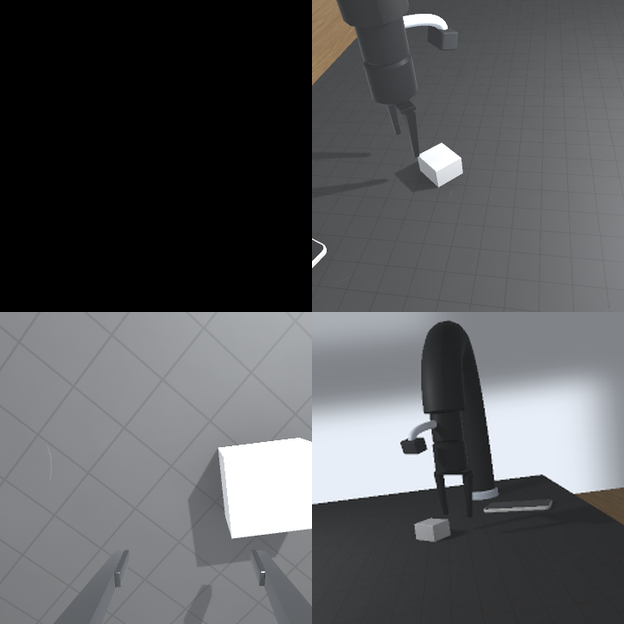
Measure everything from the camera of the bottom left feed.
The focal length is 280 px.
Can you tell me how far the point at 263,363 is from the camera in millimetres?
155

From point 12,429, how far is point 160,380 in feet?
0.299

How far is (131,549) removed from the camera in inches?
7.49

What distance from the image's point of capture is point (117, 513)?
0.186m

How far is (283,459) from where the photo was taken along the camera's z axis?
0.135 m

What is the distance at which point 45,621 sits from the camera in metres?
0.210

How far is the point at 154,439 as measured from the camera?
17.2 centimetres

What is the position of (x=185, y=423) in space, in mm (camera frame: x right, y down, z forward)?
(18, -26, 168)

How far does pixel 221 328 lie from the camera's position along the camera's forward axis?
0.504 feet

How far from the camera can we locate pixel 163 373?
0.535ft

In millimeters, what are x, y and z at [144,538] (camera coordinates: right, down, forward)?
(-7, 46, 188)

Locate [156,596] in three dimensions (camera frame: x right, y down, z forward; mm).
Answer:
(1, 88, 197)

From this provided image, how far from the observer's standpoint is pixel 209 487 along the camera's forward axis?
6.88 inches
